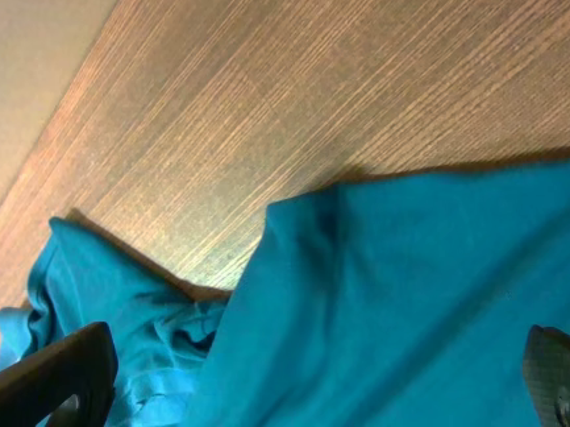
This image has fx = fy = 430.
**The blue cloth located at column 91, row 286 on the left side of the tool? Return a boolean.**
True

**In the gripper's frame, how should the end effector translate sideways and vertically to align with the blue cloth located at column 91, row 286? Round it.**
0.21 m to the left, 0.17 m down

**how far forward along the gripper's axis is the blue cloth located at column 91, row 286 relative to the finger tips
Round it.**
About 0.24 m

